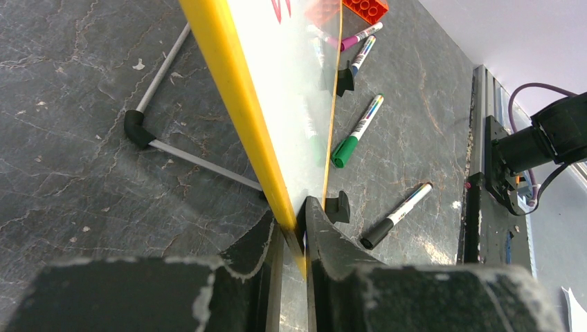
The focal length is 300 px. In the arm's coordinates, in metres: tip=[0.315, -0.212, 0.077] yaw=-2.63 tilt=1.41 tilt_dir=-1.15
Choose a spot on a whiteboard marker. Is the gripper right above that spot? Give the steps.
Whiteboard marker: at (378, 232)
Where the gripper would land: (243, 238)
Gap right in the picture ≈ 0.122 m
Gap up in the picture ≈ 0.022 m
Picture right, in the arm's axes = (cos(yaw), sin(yaw)) = (cos(-2.63), sin(-2.63)) = (-0.872, -0.490)
Picture up, in the arm's axes = (-sin(yaw), cos(yaw)) = (0.490, -0.872)
Move = gap right × picture right + gap up × picture up = 0.122 × (-0.872, -0.490) + 0.022 × (0.490, -0.872) = (-0.096, -0.079) m
Goal = tip + move = (0.315, -0.212) + (-0.096, -0.079) = (0.219, -0.291) m
Length of the move = √((-0.096)² + (-0.079)²) = 0.124 m
Lined up (within 0.02 m)? 0.124 ≥ 0.02, so no
